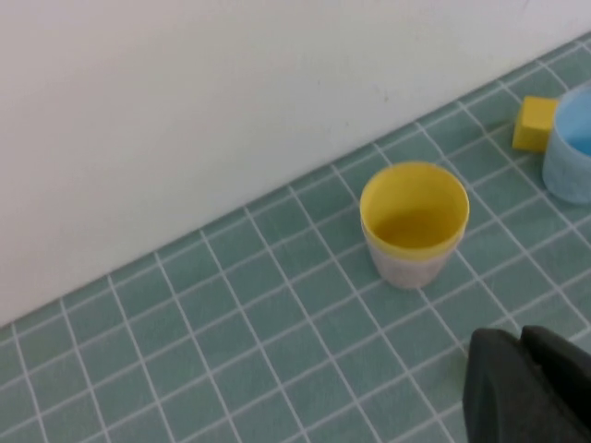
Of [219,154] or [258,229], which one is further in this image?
[258,229]

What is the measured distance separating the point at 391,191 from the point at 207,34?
187 mm

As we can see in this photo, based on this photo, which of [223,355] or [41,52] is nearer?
[41,52]

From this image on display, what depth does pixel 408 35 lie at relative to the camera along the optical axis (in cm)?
50.0

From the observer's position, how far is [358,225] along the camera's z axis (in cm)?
55.8

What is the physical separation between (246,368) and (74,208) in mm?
202

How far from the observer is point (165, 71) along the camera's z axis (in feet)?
1.340

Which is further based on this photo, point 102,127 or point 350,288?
point 350,288

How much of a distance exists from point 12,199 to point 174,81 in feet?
0.515

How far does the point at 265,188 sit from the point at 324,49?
6.61 inches

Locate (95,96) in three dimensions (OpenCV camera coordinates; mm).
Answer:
(-142, -93, 398)

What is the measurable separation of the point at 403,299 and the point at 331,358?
8.5 centimetres

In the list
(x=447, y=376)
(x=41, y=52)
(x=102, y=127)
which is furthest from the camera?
(x=447, y=376)

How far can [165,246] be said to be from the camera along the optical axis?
57.8 cm

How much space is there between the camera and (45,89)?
1.232 feet

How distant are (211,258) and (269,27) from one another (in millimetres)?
239

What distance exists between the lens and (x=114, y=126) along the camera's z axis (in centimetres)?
42.7

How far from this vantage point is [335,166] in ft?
1.962

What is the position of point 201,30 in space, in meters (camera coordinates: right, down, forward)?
(-0.067, -0.139, 0.396)

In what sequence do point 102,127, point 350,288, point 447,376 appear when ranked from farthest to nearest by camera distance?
point 350,288 > point 447,376 > point 102,127

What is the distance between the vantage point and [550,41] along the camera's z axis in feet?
2.022

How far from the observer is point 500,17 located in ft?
1.775

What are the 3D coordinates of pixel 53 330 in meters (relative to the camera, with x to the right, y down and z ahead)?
(-0.236, 0.099, 0.546)
